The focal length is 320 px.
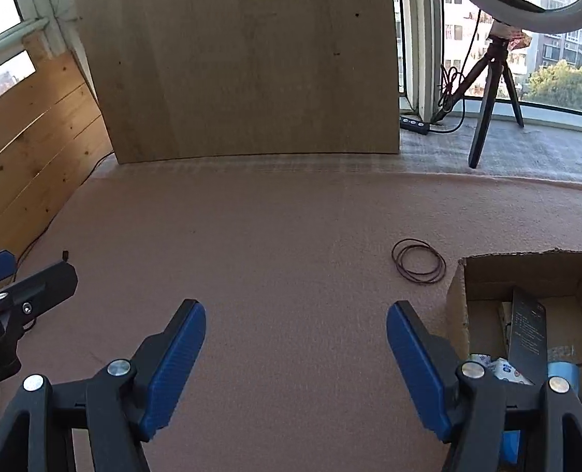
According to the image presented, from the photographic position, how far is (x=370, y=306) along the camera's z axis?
296 millimetres

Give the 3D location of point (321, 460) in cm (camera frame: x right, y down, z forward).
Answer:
(2.3, 18.0, 20.8)

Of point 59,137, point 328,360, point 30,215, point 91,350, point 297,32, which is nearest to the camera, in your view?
point 328,360

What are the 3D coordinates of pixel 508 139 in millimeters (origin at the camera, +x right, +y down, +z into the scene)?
(370, -160, 433)

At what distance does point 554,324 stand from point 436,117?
394 millimetres

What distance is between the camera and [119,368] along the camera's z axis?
0.07 meters

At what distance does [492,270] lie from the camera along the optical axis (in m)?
0.24

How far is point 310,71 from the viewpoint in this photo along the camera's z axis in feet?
1.33

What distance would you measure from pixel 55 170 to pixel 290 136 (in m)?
0.49

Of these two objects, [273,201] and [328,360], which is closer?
[328,360]

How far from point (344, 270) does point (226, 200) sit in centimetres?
20.5

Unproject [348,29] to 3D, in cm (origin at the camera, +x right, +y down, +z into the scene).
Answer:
(7.5, -27.3, 35.3)

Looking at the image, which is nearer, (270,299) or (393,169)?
(270,299)

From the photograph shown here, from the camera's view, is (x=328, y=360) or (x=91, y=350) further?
(x=91, y=350)

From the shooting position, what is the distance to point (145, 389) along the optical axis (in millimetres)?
68

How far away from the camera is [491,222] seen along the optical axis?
1.077ft

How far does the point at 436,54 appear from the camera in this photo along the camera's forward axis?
0.41 meters

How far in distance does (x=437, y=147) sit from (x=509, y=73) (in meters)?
0.18

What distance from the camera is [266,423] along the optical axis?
23.8 centimetres

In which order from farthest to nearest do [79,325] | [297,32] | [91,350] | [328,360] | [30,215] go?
1. [30,215]
2. [297,32]
3. [79,325]
4. [91,350]
5. [328,360]

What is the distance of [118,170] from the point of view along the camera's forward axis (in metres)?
0.58

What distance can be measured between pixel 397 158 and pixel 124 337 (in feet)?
1.43

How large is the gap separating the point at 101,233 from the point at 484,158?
61.2cm
